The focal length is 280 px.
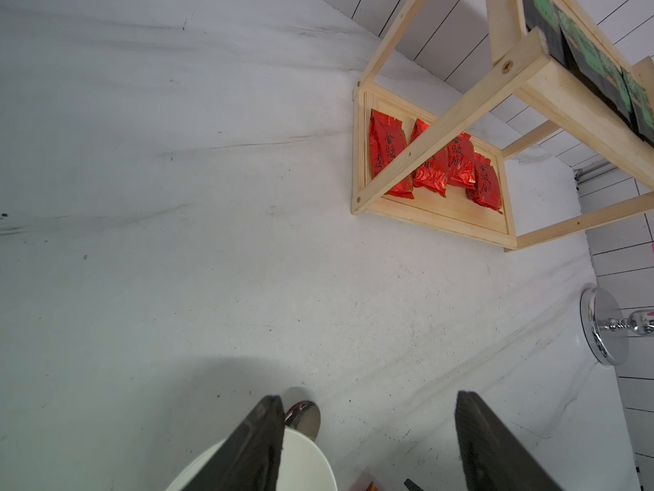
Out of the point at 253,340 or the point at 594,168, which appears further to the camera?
the point at 594,168

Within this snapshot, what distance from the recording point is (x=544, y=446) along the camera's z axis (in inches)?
14.85

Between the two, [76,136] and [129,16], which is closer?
[76,136]

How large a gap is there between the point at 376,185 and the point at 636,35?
0.537m

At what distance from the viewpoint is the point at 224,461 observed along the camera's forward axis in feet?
0.223

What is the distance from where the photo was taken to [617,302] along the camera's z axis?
0.575 metres

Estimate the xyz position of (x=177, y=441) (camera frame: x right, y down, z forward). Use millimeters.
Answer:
(-109, 136, 222)

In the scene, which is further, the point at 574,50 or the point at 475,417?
the point at 574,50

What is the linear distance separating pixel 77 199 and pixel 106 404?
0.464ft

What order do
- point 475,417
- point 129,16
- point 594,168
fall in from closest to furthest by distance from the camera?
1. point 475,417
2. point 129,16
3. point 594,168

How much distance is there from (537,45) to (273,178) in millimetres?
241

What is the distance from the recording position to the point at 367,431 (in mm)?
279

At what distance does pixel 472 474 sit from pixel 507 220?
454mm

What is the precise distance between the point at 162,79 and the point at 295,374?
289 mm

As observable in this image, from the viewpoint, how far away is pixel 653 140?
0.262 m

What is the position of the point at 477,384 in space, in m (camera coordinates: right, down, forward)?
(0.203, 0.176, 0.353)

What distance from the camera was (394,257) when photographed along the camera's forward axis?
1.139 feet

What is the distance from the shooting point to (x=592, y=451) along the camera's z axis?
0.421 m

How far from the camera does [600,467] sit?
1.386ft

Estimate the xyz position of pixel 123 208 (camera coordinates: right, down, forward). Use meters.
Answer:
(-0.161, -0.028, 0.246)

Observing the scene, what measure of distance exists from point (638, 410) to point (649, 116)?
0.598 m

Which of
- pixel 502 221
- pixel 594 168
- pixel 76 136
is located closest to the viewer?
pixel 76 136

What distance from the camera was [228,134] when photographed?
298 millimetres
